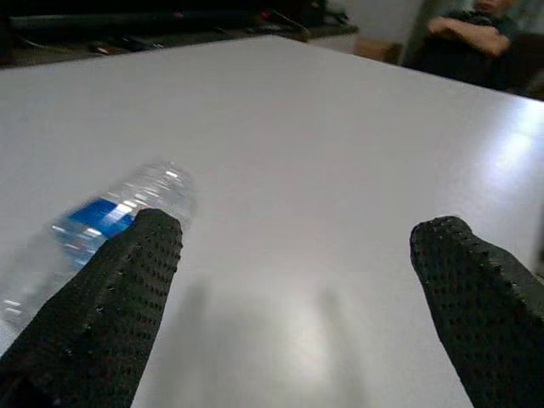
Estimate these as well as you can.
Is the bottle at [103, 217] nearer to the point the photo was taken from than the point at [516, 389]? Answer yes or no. no
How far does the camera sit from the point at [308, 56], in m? 0.77 meters
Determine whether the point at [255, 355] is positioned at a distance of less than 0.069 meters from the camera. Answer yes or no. no
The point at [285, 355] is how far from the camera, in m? 0.17 meters
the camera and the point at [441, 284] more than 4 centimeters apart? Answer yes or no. yes
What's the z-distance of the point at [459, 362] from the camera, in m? 0.08 meters
